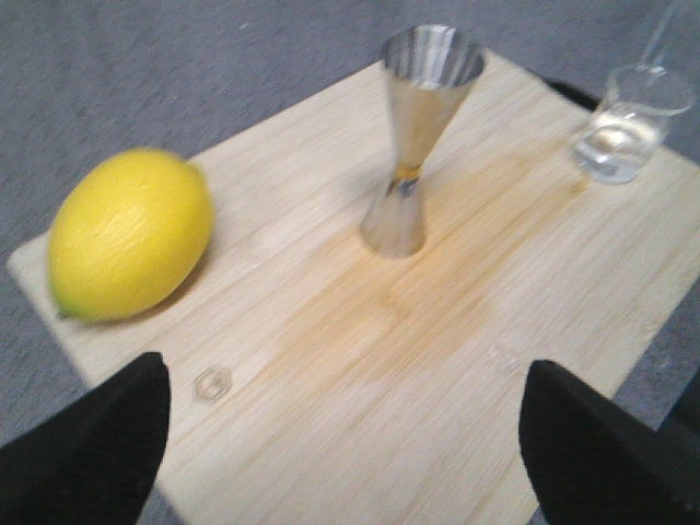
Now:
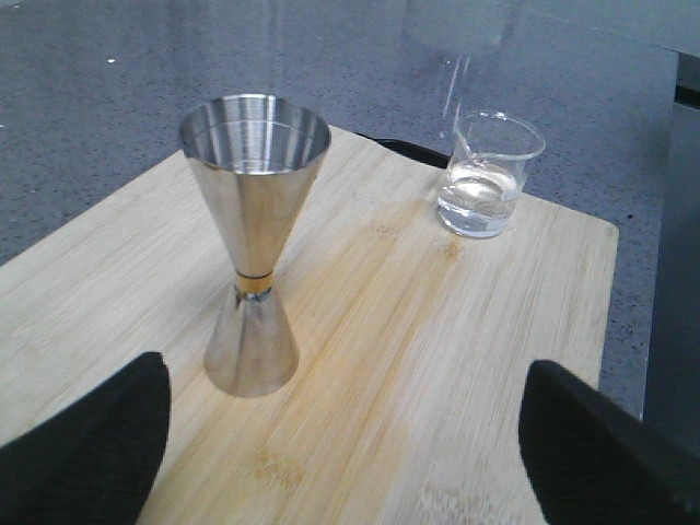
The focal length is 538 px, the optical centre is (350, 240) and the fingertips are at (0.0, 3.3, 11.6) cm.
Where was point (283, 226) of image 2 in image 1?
[436, 131]
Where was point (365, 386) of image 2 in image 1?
[471, 271]
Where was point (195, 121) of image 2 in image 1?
[394, 42]
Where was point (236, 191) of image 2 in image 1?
[411, 99]
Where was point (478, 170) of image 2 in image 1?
[623, 119]
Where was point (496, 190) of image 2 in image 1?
[634, 141]
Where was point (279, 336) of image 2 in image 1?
[416, 221]
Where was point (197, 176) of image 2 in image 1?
[387, 85]
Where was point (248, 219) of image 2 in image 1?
[414, 121]
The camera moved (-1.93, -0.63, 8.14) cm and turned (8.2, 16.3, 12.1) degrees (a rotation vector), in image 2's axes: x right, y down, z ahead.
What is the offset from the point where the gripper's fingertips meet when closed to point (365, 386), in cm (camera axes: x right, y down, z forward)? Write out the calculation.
Match in image 1: (471, 271)
Lens distortion: small
With the camera's turn undone = (471, 271) rotated by (-8.2, -16.3, -12.1) degrees = (329, 338)
Parallax in y = 338 - 386 = -48 px
Pixels from centre = 338 - 240 = 98 px
Depth = (focal length · move down - pixels from centre · move ahead) / parallax = (538 · (-0.63) - 98 · 8.14) / (-48) = (-338.94 - 797.72) / (-48) = -1136.66 / (-48) = 23.7 cm
Right of the camera = (x - centre x) · depth / focal length = (365 - 350) · 23.7 / 538 = 0.7 cm
Down from the camera = (y - centre y) · depth / focal length = (386 - 240) · 23.7 / 538 = 6.4 cm
From the fingertips = (right, down, depth) - fingertips = (0.7, 6.4, 23.7) - (0.0, 3.3, 11.6) = (0.7, 3.1, 12.1) cm
Is that point where the fingertips would close? no
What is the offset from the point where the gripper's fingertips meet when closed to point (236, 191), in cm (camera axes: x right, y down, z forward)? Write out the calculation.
Match in image 1: (411, 99)
Lens distortion: small
With the camera's turn undone = (411, 99) rotated by (-8.2, -16.3, -12.1) degrees = (235, 184)
Parallax in y = 184 - 191 = -7 px, too small to triangulate
Depth by eye ≈ 16.1 cm
Right of the camera = (x - centre x) · depth / focal length = (236 - 350) · 16.1 / 538 = -3.4 cm
Down from the camera = (y - centre y) · depth / focal length = (191 - 240) · 16.1 / 538 = -1.5 cm
From the fingertips = (right, down, depth) - fingertips = (-3.4, -1.5, 16.1) - (0.0, 3.3, 11.6) = (-3.4, -4.8, 4.5) cm
Is that point where the fingertips would close? no
